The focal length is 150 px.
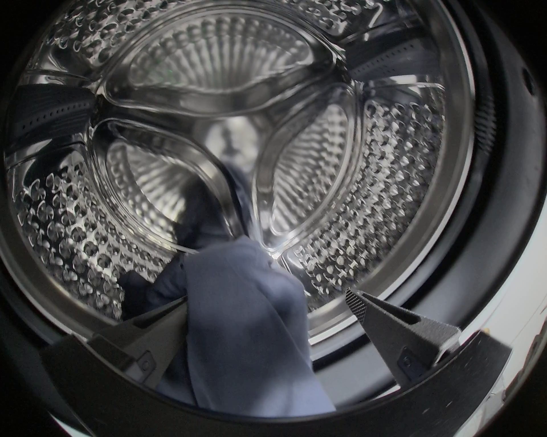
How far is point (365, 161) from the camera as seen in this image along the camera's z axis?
25.9 centimetres

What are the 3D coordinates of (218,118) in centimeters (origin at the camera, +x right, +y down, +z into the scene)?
(-7.7, -14.0, 17.9)

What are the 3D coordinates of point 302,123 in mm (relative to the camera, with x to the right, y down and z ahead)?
(48, -151, 210)

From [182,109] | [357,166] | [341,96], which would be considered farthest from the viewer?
[357,166]

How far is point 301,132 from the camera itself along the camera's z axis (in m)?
0.218

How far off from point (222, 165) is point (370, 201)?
0.271m

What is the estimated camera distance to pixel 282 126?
20.1 centimetres

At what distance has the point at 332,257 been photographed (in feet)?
0.900

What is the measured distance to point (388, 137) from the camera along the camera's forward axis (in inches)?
7.66

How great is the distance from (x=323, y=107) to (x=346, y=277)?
30.0cm

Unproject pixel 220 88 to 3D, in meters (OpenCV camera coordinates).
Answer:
(-0.070, -0.173, 0.154)

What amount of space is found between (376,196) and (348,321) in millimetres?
220

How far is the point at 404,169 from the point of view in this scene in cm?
18.3

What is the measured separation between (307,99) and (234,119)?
11.6 cm

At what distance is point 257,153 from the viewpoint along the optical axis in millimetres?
219

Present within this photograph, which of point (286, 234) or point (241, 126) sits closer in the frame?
point (241, 126)

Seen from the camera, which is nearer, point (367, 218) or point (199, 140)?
point (199, 140)

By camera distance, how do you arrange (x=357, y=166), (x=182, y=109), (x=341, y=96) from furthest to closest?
(x=357, y=166), (x=341, y=96), (x=182, y=109)

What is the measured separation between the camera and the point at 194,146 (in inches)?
7.67

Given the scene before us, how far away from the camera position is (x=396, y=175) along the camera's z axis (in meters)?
0.198

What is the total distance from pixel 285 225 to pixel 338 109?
0.870ft

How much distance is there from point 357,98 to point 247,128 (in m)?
0.222

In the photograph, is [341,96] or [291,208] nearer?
[341,96]
